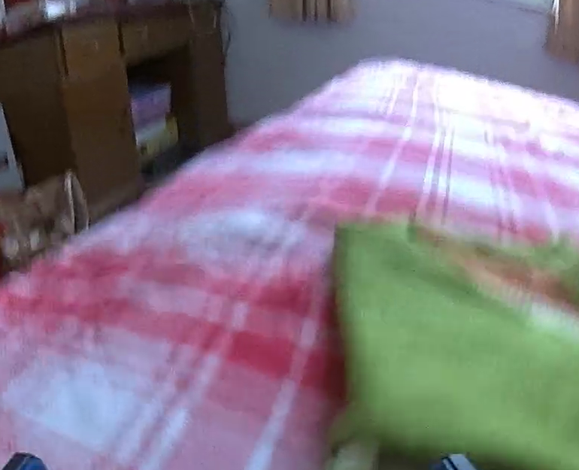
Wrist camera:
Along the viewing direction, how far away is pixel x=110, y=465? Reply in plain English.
15.5 cm from the camera.
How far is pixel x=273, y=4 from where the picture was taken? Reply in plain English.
Roughly 197.8 cm from the viewpoint.
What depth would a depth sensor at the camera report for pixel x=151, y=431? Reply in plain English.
17.1 cm or so.
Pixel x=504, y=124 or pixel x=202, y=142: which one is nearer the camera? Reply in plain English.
I'd say pixel x=504, y=124.
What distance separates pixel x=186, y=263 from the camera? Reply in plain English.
Estimated at 27.9 cm.
